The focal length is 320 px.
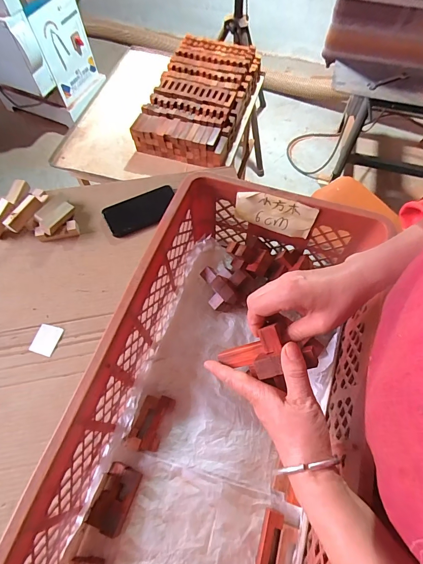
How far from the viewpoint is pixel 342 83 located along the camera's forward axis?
120.7 centimetres

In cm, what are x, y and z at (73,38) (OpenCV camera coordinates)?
(-71.0, -125.2, 174.9)

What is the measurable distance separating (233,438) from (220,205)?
1.237 feet

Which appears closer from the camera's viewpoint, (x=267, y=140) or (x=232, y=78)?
(x=232, y=78)

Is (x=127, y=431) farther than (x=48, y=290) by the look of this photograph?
No

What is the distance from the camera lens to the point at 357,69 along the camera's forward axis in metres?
1.28

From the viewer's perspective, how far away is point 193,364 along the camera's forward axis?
1.782ft

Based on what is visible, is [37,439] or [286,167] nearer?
[37,439]

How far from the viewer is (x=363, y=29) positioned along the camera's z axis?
3.974 ft

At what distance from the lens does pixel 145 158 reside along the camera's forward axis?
42.73 inches

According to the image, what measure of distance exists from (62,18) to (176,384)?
1.95 metres

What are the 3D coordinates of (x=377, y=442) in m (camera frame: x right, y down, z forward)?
(0.132, 0.127, 0.245)

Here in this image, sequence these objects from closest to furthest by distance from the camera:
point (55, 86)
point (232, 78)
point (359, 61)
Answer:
point (232, 78), point (359, 61), point (55, 86)

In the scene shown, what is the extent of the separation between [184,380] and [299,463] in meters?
0.27

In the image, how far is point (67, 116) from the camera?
1.93 metres

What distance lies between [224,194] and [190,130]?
0.61 m

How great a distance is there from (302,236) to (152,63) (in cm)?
111.8

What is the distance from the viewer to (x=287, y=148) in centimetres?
194.7

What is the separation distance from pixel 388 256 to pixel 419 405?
187mm

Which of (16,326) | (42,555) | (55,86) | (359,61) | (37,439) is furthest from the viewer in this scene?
(55,86)

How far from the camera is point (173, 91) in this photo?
3.695 feet

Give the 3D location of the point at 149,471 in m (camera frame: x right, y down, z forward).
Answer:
(-0.092, 0.282, 0.468)

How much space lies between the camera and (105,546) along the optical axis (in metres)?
0.43
